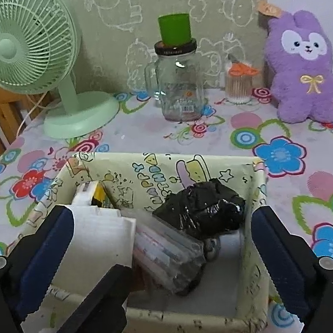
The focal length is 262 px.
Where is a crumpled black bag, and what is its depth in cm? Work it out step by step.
Location: (200, 211)
Opposite edges: (166, 222), (242, 198)
Size in pixels = √((242 - 166)² + (222 - 198)²) = 80 px
Actual size ≈ 7.2 cm
Distance from the camera = focal length · actual size / size in pixels = 262 · 7.2 / 80 = 23.6 cm
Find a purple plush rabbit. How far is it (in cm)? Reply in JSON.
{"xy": [303, 65], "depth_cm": 38.7}
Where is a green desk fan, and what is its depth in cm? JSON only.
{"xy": [24, 48], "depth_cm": 34.2}
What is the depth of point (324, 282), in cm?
6.2
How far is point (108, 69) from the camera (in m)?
0.597
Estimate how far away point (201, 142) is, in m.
0.417
